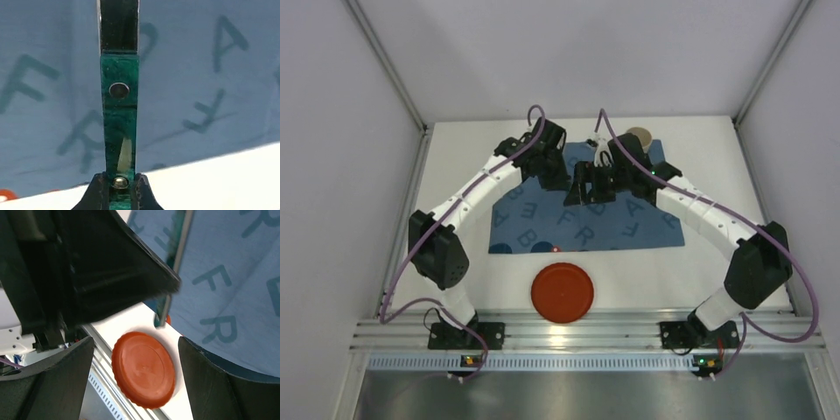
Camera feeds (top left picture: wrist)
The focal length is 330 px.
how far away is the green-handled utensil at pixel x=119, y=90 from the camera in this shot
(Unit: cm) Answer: ~10.5 cm.
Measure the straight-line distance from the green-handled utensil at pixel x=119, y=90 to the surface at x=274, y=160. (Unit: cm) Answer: ~42.7 cm.
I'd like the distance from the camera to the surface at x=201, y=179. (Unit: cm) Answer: ~41.9 cm.
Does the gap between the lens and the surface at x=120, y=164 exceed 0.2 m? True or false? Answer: False.
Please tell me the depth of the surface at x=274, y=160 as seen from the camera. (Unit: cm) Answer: ~47.3 cm.
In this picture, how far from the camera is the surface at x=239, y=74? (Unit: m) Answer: ~0.388 m.
